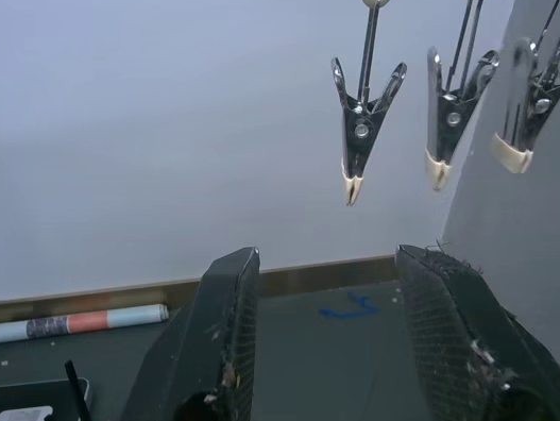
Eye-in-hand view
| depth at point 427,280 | 8 centimeters |
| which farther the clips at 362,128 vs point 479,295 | the clips at 362,128 |
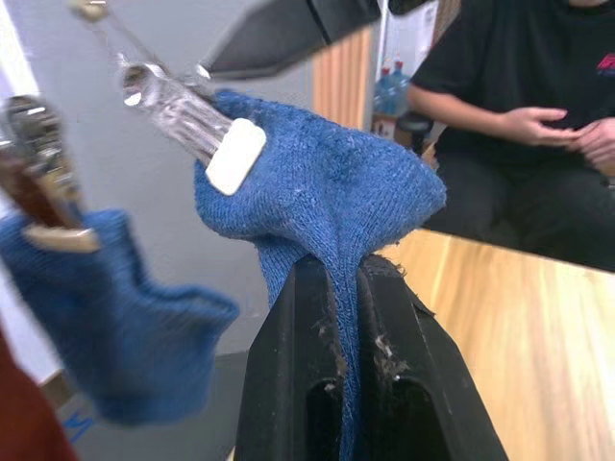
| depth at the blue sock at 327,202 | 10 centimeters |
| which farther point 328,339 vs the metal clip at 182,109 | the metal clip at 182,109 |
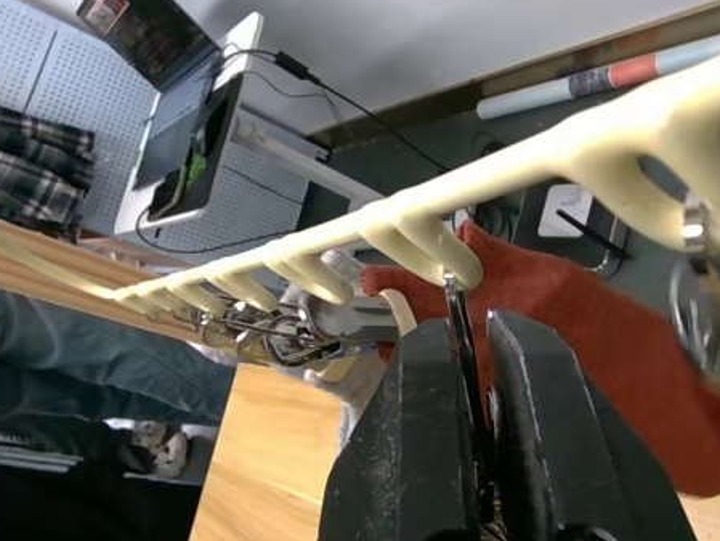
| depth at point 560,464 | 6 centimeters |
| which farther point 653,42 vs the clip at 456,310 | point 653,42 |
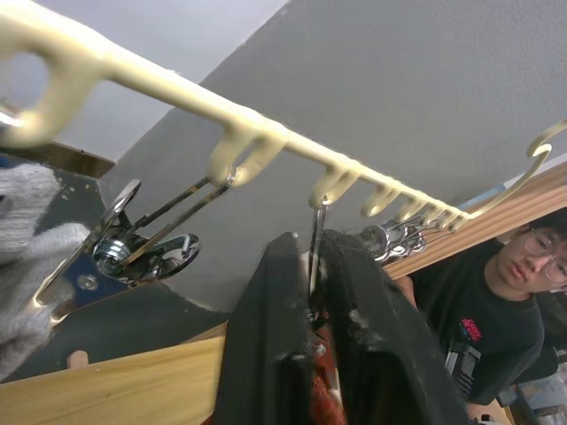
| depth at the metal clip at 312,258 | 9 centimeters |
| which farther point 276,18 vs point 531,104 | point 276,18 |
